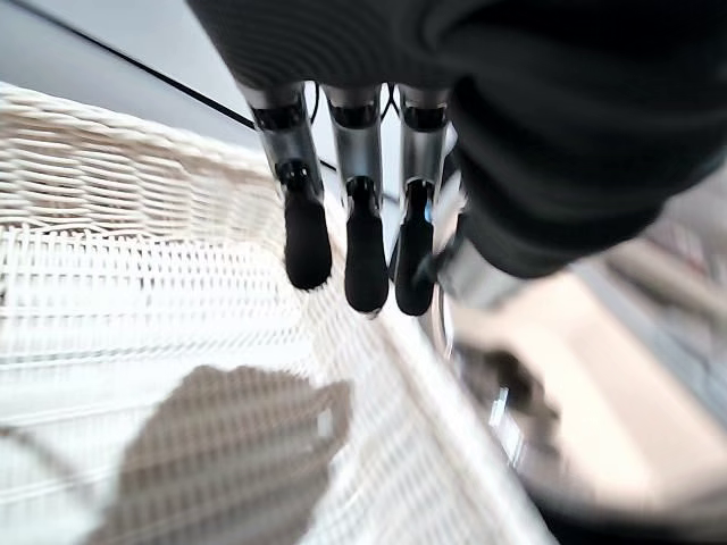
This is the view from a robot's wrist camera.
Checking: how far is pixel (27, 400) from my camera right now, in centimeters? about 18.3 cm
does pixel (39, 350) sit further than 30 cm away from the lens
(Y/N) N
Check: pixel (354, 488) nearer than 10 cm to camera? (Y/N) N
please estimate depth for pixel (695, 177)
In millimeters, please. about 55 mm
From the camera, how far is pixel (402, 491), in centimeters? about 22.3 cm
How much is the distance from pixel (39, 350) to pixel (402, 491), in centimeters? about 22.5 cm
